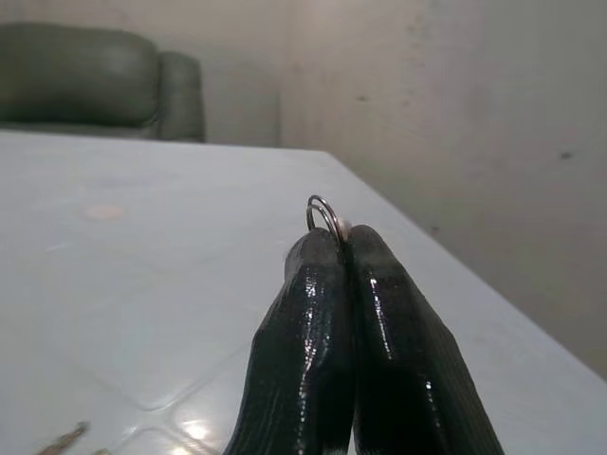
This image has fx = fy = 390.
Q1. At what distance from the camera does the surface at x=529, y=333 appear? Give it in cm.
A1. Estimated at 31.1 centimetres.

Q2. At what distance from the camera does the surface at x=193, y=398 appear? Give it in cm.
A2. Estimated at 21.7 centimetres.

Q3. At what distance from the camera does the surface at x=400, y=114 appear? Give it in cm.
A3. Estimated at 80.7 centimetres.

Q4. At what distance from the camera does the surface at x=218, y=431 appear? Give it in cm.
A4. Estimated at 19.9 centimetres.

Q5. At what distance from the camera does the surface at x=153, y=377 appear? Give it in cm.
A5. Estimated at 22.7 centimetres.

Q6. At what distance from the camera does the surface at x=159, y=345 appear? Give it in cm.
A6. Estimated at 25.2 centimetres.

